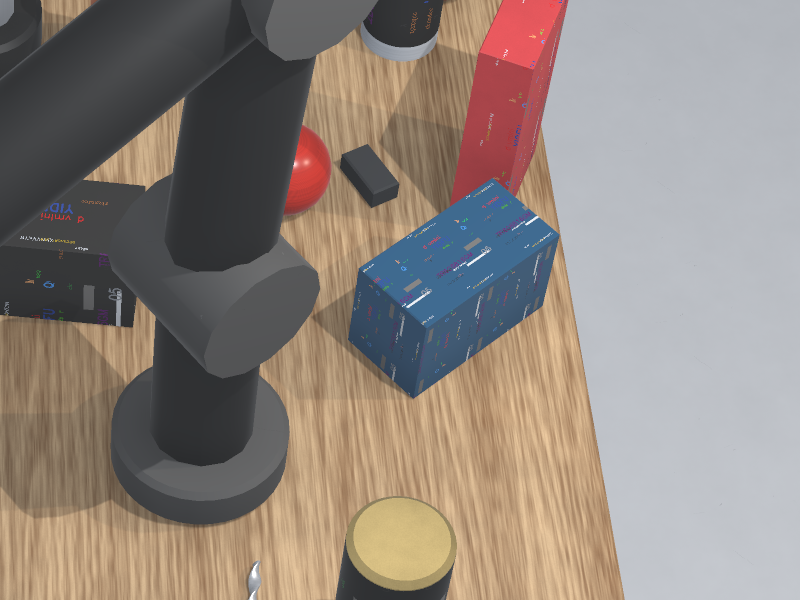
The box @ <509, 95> lies at roughly 1.77 metres from the camera.
Measured from the camera, the spot at pixel <135, 225> sits behind the spot at pixel <104, 119> by 0.21 metres.
From the viewpoint of this photo, the block @ <369, 175> is 1.88 metres away.
Relative to the camera, the spot at pixel <687, 105> sits at a depth of 3.25 metres.
The scene depth at the spot at pixel <454, 244> is 1.77 metres.
As the crow flies, the box @ <509, 95> to the block @ <369, 175> is 0.15 metres.
